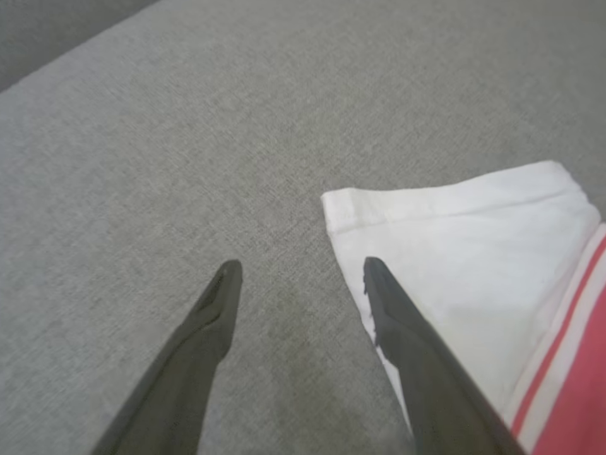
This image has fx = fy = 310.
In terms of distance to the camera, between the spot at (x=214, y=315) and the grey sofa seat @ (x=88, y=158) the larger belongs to the grey sofa seat @ (x=88, y=158).
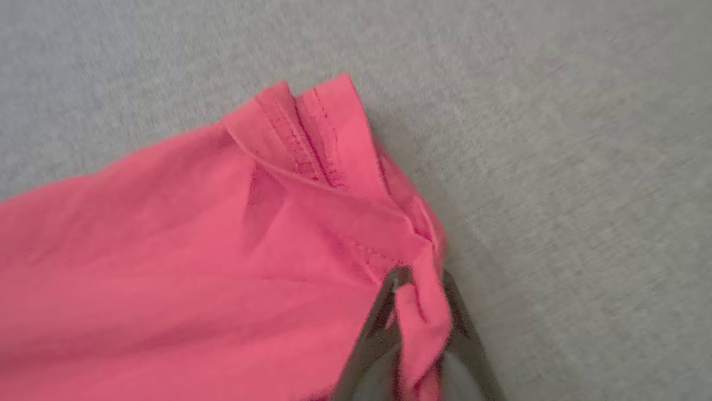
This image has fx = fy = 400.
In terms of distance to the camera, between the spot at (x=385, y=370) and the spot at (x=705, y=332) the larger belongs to the spot at (x=705, y=332).
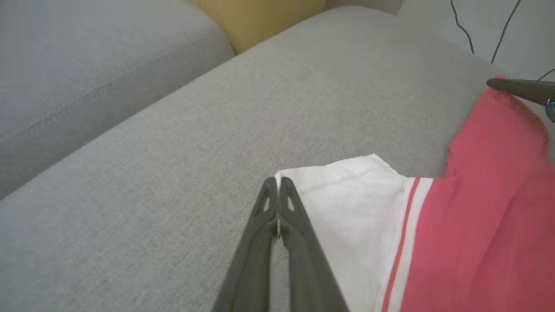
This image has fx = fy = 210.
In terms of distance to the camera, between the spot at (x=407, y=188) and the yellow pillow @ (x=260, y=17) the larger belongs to the yellow pillow @ (x=260, y=17).
